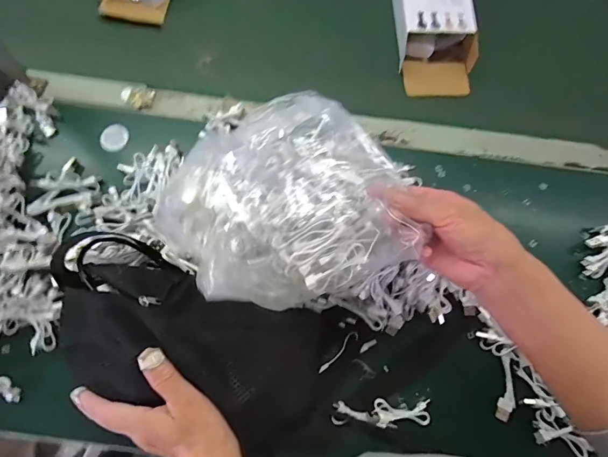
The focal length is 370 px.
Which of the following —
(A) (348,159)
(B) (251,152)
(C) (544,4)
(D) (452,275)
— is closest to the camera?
(D) (452,275)

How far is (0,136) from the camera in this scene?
1.495 feet

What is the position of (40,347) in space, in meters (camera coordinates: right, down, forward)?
(-0.284, 0.128, 0.403)

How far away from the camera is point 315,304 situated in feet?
1.413

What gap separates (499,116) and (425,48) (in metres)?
0.577

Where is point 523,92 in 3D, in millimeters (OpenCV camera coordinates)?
(548, -338, 932)

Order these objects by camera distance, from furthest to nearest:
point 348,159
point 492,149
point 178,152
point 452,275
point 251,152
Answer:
1. point 492,149
2. point 178,152
3. point 251,152
4. point 348,159
5. point 452,275

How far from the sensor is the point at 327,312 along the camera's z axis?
0.426 meters

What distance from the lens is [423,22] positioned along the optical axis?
516 mm

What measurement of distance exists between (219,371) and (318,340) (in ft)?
0.391

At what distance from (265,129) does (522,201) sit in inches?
13.52

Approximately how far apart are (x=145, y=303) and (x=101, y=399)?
89mm

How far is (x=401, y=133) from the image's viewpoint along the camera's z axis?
20.26 inches

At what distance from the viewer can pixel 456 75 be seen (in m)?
0.549

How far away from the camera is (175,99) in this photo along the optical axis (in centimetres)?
52.3

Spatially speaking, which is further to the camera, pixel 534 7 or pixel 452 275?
pixel 534 7

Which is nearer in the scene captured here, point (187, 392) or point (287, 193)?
point (187, 392)

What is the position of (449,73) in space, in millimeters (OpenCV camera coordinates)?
(215, -230, 553)

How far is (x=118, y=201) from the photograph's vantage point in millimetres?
455

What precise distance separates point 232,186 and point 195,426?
0.229m

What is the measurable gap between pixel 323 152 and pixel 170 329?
227mm

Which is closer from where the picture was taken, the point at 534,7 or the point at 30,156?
the point at 30,156

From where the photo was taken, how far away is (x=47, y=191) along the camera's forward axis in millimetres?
452
